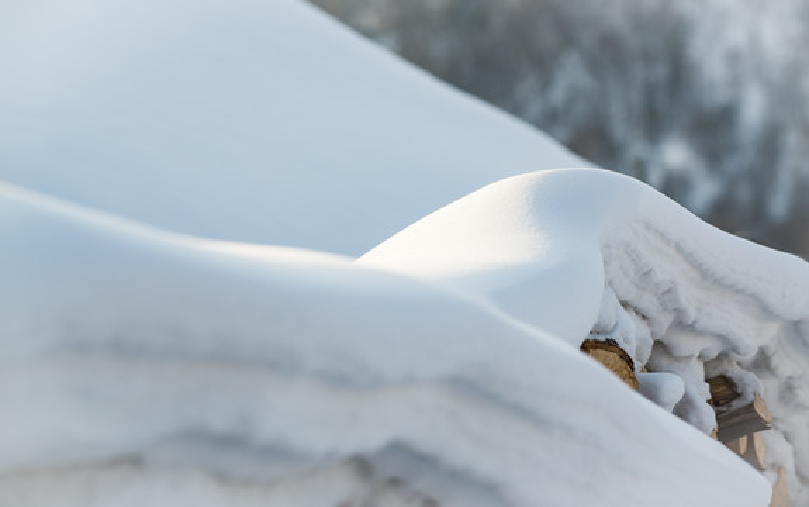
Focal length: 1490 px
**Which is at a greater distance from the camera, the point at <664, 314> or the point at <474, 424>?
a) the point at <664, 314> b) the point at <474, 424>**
a

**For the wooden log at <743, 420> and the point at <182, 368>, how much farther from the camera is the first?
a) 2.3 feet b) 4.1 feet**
b

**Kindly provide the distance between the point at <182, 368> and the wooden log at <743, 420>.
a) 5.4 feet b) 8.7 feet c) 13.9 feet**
a

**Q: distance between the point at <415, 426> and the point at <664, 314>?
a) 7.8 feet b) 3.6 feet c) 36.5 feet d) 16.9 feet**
b

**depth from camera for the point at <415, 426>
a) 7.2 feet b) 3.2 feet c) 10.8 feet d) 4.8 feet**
a

